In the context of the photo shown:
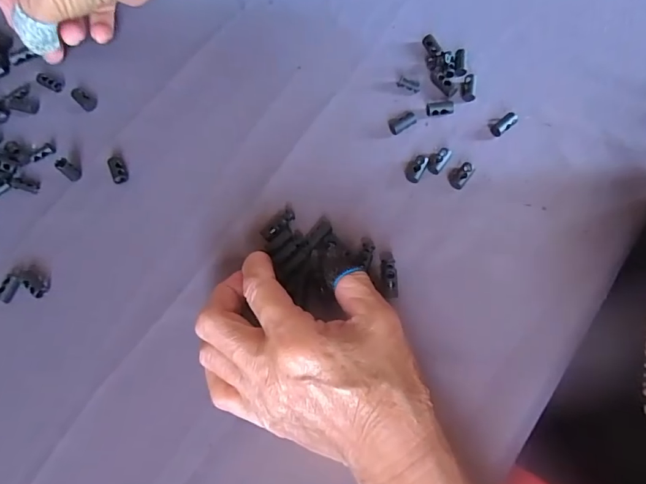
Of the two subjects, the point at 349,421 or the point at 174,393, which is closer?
the point at 349,421

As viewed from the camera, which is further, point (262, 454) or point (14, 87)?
point (14, 87)

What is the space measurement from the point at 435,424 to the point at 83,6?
332mm

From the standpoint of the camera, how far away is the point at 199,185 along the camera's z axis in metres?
0.312

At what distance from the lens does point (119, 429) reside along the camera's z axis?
0.259 m

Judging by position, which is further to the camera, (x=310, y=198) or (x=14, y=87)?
(x=14, y=87)

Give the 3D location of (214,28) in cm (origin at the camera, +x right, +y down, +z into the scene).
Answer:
(-8.8, -17.4, 35.8)

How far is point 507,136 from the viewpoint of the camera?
0.310 m

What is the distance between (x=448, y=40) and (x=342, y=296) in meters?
0.220

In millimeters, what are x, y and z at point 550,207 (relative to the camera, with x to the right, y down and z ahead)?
(151, -23, 292)

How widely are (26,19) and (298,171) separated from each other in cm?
20.1

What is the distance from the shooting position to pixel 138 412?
10.33 inches

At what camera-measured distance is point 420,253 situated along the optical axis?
0.286 meters

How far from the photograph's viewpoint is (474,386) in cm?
26.4

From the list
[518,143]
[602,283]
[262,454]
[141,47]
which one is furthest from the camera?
[141,47]

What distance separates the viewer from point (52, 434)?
26.1cm

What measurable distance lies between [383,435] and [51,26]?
32.7 centimetres

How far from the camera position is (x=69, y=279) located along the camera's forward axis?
0.289m

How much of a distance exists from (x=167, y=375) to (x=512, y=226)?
0.783ft

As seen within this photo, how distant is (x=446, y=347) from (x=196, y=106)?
9.79 inches

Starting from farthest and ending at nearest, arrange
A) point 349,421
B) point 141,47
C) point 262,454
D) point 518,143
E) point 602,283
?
point 141,47, point 518,143, point 602,283, point 262,454, point 349,421

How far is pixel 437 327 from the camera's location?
272 millimetres

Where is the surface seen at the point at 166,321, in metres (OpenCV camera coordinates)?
(-0.099, 0.051, 0.279)
